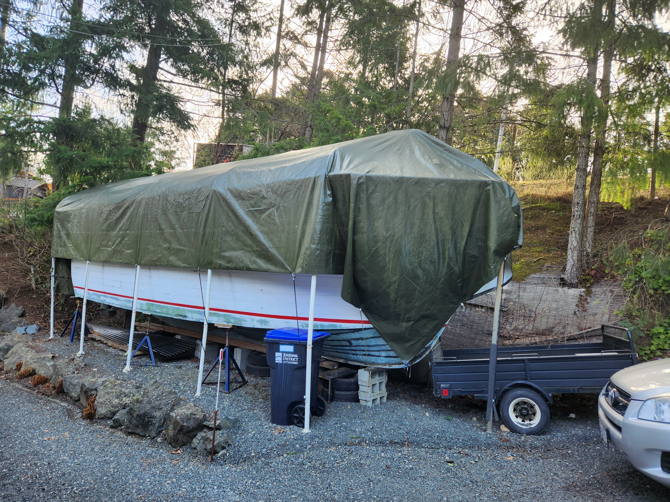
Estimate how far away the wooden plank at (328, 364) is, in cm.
710.5
